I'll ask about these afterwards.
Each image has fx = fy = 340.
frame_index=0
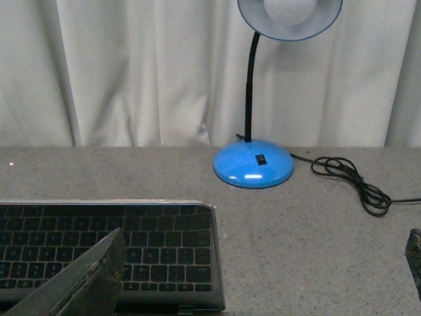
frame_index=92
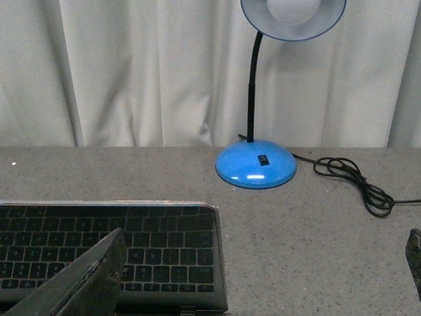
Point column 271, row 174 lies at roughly 21.5 inches from the camera.
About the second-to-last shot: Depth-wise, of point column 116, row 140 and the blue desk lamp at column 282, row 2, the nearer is the blue desk lamp at column 282, row 2.
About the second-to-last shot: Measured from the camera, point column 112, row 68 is 24.6 inches away.
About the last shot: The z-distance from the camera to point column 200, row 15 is 21.7 inches.
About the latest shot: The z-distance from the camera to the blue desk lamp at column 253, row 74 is 21.9 inches.
